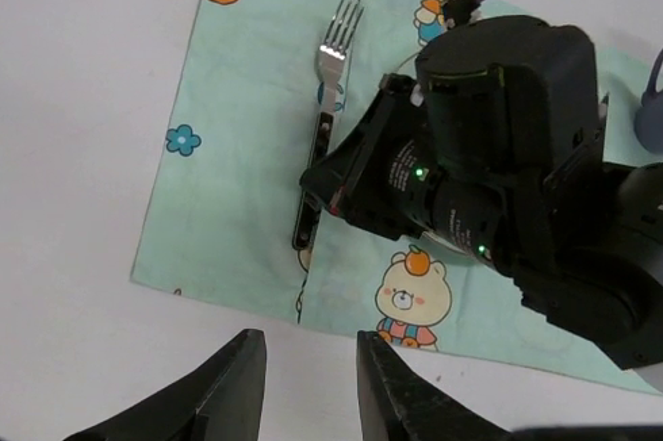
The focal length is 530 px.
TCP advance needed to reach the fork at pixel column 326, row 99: 0.320m
